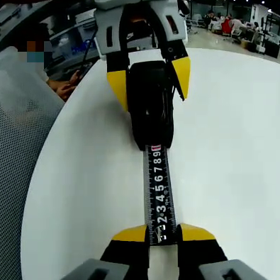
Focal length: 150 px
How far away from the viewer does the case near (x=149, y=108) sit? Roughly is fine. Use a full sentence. From where the picture was taken, the case near (x=149, y=108) is about 142 mm away.
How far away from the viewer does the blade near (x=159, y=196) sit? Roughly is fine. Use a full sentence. From where the picture was taken, the blade near (x=159, y=196) is about 126 mm away.
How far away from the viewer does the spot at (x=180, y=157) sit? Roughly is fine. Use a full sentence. From where the picture was taken, the spot at (x=180, y=157) is about 161 mm away.
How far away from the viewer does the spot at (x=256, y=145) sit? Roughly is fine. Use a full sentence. From where the picture was taken, the spot at (x=256, y=145) is about 152 mm away.
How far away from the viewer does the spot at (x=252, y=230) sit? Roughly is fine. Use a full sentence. From where the picture was taken, the spot at (x=252, y=230) is about 92 mm away.
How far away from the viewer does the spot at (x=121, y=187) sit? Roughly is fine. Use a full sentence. From where the picture was taken, the spot at (x=121, y=187) is about 150 mm away.
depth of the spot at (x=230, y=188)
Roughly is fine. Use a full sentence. The depth of the spot at (x=230, y=188) is 127 mm.
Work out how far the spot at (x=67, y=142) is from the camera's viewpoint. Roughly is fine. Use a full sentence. The z-distance from the camera to the spot at (x=67, y=142) is 211 mm.
